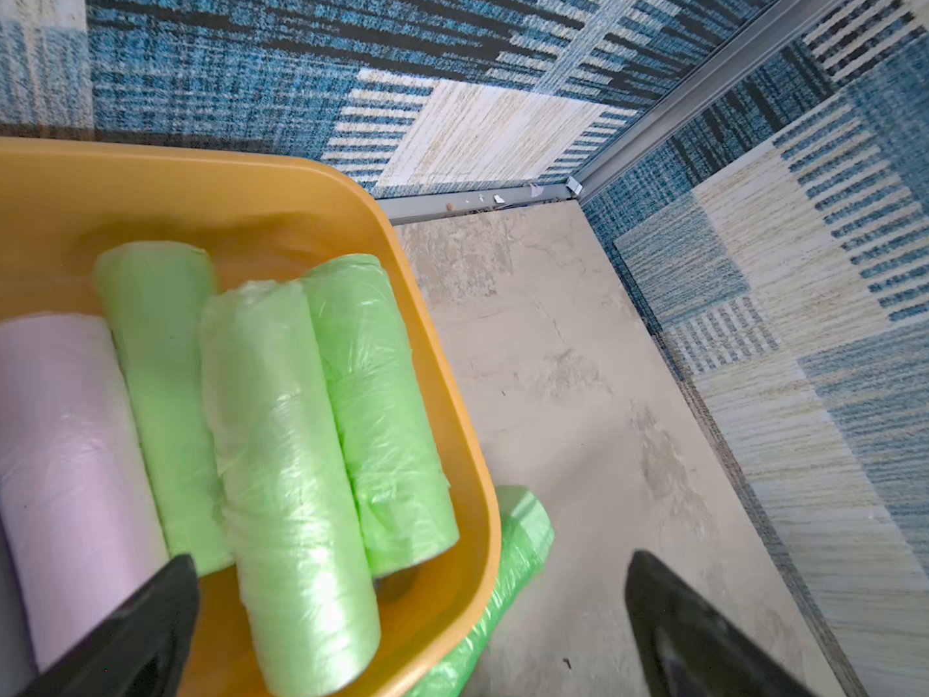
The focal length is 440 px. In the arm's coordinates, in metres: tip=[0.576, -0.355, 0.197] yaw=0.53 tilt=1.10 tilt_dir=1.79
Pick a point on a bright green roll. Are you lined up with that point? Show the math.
Bright green roll: pixel (307, 592)
Going straight down, the gripper lands at: (295, 582)
Offset right in the picture ≈ 0.005 m
Offset up in the picture ≈ -0.003 m
Picture right, in the arm's axes = (cos(yaw), sin(yaw)) = (cos(0.53), sin(0.53)) = (0.863, 0.506)
Picture up, in the arm's axes = (-sin(yaw), cos(yaw)) = (-0.506, 0.863)
Move = offset right · picture right + offset up · picture up = 0.005 · (0.863, 0.506) + (-0.003) · (-0.506, 0.863) = (0.006, 0.000) m
Goal = tip + move = (0.576, -0.355) + (0.006, 0.000) = (0.582, -0.355) m
Distance to move = √(0.006² + 0.000²) = 0.006 m
Lined up (within 0.02 m)? 0.006 < 0.02, so yes
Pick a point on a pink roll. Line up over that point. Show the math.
Pink roll: pixel (38, 391)
Going straight down, the gripper lands at: (295, 582)
Offset right in the picture ≈ -0.095 m
Offset up in the picture ≈ 0.055 m
Picture right, in the arm's axes = (cos(yaw), sin(yaw)) = (cos(0.53), sin(0.53)) = (0.863, 0.506)
Picture up, in the arm's axes = (-sin(yaw), cos(yaw)) = (-0.506, 0.863)
Move = offset right · picture right + offset up · picture up = -0.095 · (0.863, 0.506) + 0.055 · (-0.506, 0.863) = (-0.110, -0.001) m
Goal = tip + move = (0.576, -0.355) + (-0.110, -0.001) = (0.466, -0.356) m
Distance to move = √((-0.110)² + (-0.001)²) = 0.110 m
Lined up to begin with (within 0.02 m)? 0.110 ≥ 0.02, so no
